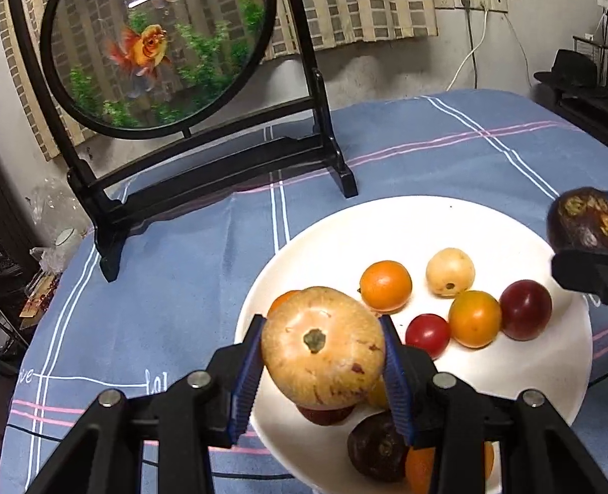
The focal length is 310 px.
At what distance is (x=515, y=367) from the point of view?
0.163 meters

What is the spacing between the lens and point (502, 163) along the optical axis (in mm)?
315

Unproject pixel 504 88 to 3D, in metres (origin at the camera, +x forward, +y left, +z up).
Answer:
(0.911, -0.781, 0.626)

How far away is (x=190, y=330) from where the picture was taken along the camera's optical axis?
0.260 meters

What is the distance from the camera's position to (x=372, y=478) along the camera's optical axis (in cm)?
13.1

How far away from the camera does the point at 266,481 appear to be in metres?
0.156

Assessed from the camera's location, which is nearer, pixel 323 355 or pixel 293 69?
pixel 323 355

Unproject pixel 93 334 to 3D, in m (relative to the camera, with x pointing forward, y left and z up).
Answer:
(0.280, 0.240, -0.100)

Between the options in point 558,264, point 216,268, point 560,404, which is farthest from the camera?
point 216,268

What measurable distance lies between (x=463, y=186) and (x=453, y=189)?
0.013 meters

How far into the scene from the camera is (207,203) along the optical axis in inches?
16.37

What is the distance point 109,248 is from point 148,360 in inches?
8.08

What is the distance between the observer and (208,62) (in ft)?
0.981

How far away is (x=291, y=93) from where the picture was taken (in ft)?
3.039

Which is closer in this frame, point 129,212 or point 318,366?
point 318,366

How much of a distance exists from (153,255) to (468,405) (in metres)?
0.381

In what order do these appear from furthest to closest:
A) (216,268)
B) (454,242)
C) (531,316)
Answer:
(216,268), (454,242), (531,316)

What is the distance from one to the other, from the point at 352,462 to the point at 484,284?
167mm

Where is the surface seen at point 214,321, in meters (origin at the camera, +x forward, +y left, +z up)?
(0.261, 0.079, -0.066)

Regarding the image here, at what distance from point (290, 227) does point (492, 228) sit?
8.22 inches

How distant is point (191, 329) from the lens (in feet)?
0.854

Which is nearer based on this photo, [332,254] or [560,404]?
[560,404]

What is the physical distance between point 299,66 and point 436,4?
1.743ft
